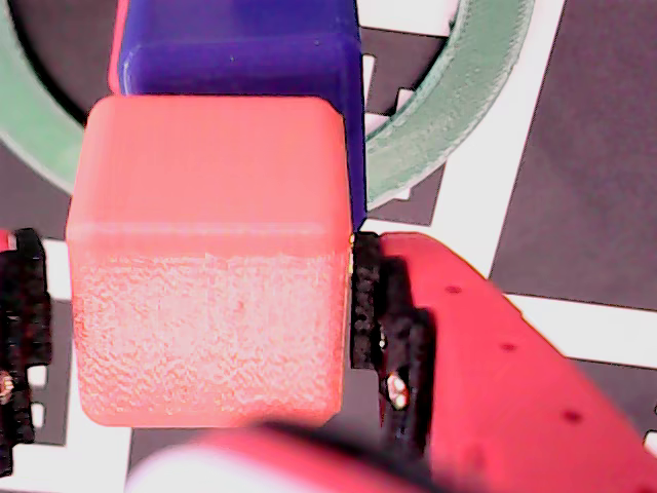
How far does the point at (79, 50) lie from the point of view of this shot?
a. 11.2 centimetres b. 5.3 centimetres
a.
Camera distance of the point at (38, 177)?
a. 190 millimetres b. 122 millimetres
b.
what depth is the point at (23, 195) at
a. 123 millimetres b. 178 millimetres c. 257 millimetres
a.
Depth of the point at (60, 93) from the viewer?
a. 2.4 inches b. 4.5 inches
b.
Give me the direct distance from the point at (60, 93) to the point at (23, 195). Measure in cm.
2.2 centimetres
